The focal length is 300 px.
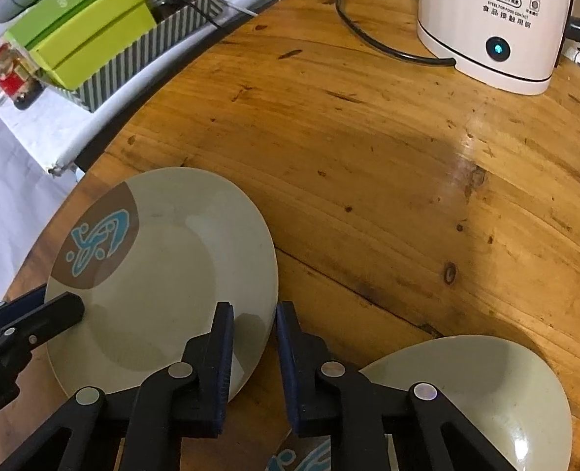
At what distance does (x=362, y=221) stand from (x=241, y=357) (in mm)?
89

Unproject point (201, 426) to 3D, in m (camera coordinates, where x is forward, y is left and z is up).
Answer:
(0.062, 0.020, -0.048)

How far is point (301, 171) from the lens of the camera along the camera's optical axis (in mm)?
174

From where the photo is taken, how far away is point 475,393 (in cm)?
9.6

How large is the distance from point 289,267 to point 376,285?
44 mm

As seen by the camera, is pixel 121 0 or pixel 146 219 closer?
pixel 146 219

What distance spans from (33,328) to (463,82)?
32.9 cm

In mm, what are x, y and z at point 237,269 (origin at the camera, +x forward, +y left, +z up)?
(140, 25, -16)

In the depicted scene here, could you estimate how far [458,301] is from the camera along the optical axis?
0.13 m

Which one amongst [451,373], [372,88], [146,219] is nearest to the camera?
[451,373]

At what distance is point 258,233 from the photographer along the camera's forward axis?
140mm

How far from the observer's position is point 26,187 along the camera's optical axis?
725 millimetres

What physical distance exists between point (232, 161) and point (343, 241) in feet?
0.29

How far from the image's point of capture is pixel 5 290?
757mm

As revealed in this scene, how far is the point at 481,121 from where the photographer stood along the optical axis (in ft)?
0.56

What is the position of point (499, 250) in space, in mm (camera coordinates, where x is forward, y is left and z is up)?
(134, -113, -8)

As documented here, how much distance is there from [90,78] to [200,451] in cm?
34.5

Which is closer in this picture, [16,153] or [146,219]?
[146,219]

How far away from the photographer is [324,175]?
17.0 cm

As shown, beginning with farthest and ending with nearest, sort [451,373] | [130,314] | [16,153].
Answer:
[16,153]
[130,314]
[451,373]

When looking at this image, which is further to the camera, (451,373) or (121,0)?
(121,0)

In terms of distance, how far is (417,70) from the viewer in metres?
0.20

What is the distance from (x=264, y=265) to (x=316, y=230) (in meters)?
0.04
